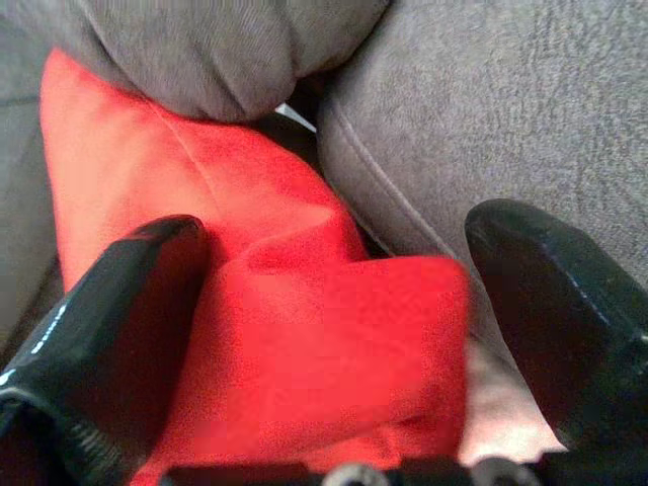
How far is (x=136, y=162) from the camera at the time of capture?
0.140m

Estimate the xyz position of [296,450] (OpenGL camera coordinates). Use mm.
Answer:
(-4, -37, -72)

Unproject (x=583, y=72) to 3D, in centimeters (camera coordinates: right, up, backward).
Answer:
(6.9, 4.3, -10.5)

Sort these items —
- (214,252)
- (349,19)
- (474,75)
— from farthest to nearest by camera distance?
1. (349,19)
2. (474,75)
3. (214,252)

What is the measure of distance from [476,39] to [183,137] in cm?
10.3

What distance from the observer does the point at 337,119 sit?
7.65 inches

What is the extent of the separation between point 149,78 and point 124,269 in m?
0.107

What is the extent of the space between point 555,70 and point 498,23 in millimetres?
25

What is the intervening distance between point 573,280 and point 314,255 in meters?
0.055

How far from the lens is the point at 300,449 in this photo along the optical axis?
0.237 ft

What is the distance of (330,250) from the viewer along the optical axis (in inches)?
4.09

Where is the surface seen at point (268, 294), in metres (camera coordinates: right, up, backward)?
(-0.011, -0.012, -0.087)

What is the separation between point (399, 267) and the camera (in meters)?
0.091

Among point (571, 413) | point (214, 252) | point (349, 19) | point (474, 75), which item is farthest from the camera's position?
point (349, 19)

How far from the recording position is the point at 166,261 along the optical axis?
0.079 meters

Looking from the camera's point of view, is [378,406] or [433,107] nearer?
[378,406]

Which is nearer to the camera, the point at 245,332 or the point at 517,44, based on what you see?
the point at 245,332

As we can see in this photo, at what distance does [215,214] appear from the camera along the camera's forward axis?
0.392ft

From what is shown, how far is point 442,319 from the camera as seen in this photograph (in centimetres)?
8.3

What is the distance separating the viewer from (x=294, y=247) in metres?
0.102

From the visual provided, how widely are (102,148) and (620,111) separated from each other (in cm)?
16.7

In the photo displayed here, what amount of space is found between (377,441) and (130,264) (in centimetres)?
5.6

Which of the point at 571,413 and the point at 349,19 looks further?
the point at 349,19
